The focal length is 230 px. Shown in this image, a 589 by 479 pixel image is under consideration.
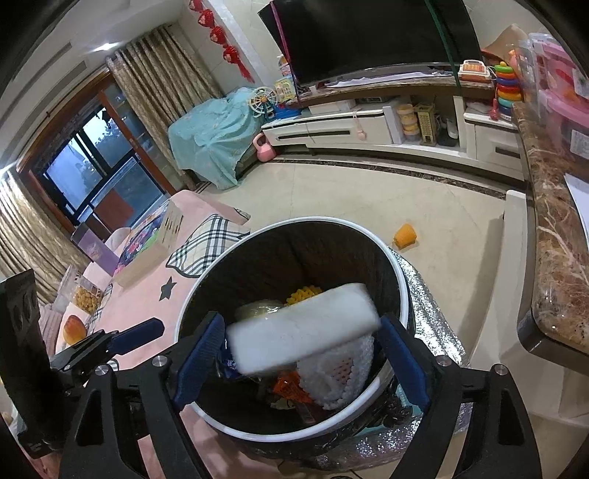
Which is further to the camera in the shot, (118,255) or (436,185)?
(436,185)

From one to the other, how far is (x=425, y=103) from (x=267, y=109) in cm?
127.5

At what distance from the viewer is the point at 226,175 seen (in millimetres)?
1780

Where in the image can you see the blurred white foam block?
(302, 338)

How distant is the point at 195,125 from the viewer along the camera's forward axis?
5.900 ft

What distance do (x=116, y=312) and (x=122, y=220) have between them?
3812 mm

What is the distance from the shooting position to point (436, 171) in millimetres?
912

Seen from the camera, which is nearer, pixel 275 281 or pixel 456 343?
pixel 275 281

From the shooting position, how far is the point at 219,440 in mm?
139

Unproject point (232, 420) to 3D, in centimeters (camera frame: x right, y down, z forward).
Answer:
(-4.9, 12.2, 12.7)

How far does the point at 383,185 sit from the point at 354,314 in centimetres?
108.2

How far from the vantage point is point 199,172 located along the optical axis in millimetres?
2041

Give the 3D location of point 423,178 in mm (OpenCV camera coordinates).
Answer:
(597, -359, 931)

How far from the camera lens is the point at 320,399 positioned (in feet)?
0.48

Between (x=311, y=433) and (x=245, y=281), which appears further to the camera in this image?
(x=245, y=281)

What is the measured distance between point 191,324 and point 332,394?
0.15 metres

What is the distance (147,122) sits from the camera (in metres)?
1.78

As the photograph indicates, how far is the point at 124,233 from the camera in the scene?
1797 mm
